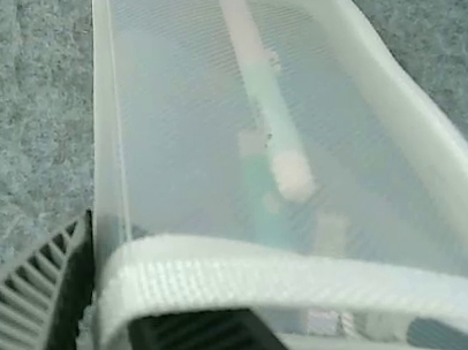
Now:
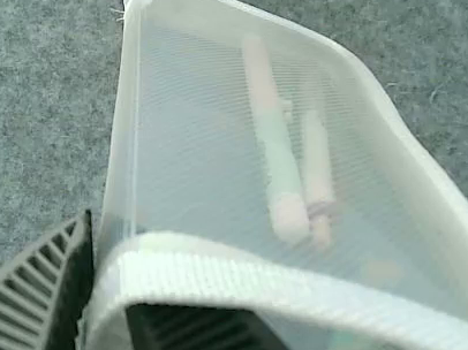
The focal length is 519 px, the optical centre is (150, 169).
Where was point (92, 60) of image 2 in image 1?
out of view
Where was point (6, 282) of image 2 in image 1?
on the gripper
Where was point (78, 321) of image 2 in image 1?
on the gripper
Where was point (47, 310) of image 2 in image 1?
on the gripper
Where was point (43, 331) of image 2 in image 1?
on the gripper
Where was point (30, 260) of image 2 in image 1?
on the gripper
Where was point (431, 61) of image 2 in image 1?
out of view
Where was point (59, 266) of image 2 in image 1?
on the gripper
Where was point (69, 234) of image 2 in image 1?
on the gripper
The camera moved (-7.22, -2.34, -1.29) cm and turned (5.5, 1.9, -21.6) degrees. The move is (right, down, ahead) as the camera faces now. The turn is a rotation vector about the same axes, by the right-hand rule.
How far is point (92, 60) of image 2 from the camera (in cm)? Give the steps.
Same point in image 1: out of view, so can't triangulate
Depth ≈ 26.6 cm
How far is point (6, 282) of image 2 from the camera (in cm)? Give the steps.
Same point in image 1: it moves with the camera, so can't triangulate
Depth ≈ 10.5 cm
